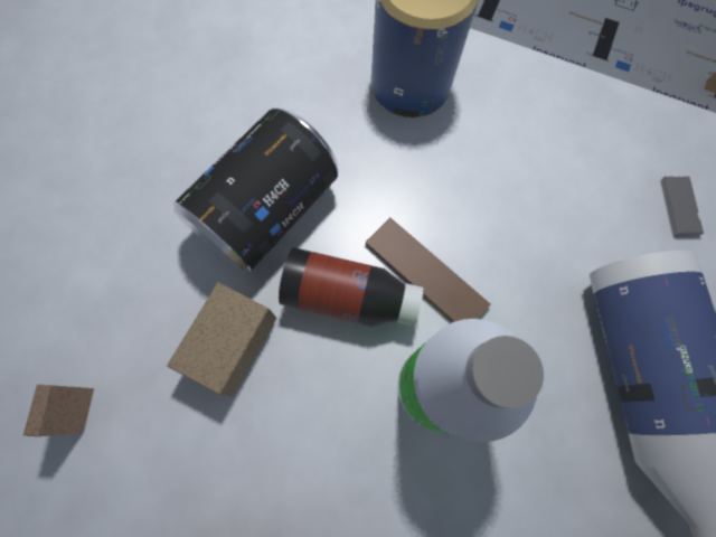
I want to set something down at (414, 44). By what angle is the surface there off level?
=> 90 degrees.
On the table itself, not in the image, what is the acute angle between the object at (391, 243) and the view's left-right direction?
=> 44 degrees.
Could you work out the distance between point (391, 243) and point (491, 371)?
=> 19 cm.
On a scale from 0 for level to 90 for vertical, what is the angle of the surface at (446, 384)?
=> 60 degrees.
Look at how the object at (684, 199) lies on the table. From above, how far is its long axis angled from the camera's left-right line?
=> 89 degrees.
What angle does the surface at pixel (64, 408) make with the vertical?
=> 0 degrees.
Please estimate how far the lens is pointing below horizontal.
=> 73 degrees.
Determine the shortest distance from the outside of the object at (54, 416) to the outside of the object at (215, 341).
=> 7 cm.
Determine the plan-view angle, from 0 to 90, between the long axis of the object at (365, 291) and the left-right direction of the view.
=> 13 degrees.
